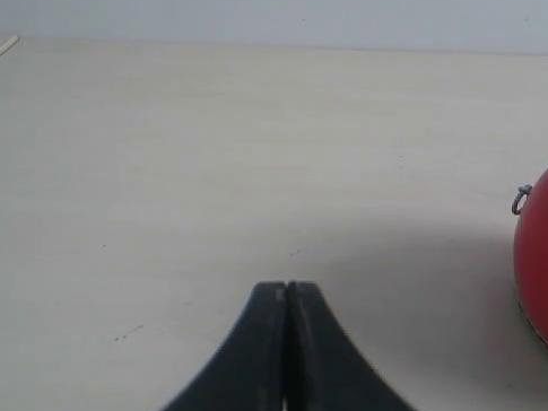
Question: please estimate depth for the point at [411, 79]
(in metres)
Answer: 0.59

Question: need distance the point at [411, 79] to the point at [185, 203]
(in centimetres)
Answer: 31

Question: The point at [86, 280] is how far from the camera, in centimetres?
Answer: 36

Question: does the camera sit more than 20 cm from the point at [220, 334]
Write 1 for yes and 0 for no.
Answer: 1

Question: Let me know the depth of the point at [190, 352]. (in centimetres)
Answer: 32

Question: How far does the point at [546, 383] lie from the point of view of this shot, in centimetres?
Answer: 30

